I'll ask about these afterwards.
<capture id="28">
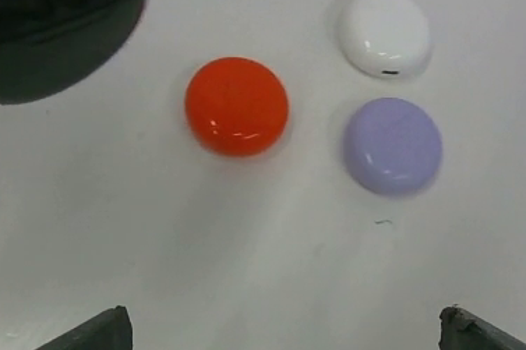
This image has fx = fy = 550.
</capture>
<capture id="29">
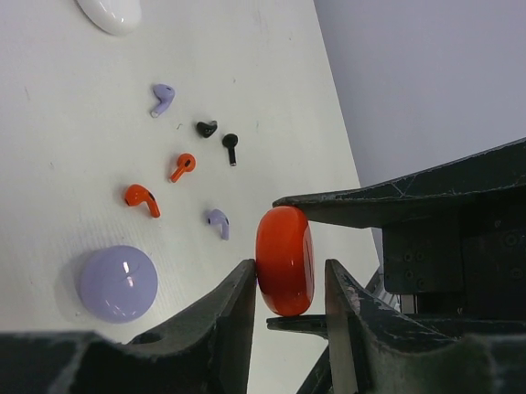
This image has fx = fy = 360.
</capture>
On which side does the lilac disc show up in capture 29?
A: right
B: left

B

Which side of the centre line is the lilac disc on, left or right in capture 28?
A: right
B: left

A

